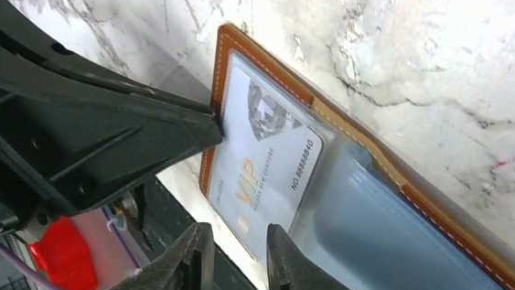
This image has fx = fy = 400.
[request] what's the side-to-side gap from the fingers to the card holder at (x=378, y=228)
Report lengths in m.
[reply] right by 0.047 m
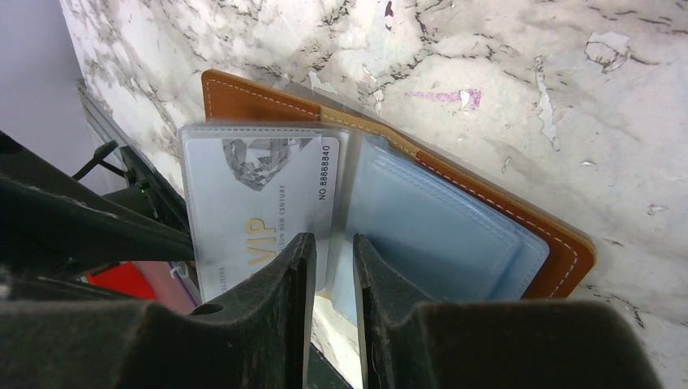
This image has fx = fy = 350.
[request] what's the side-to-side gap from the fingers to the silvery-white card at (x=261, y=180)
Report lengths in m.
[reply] left by 0.026 m
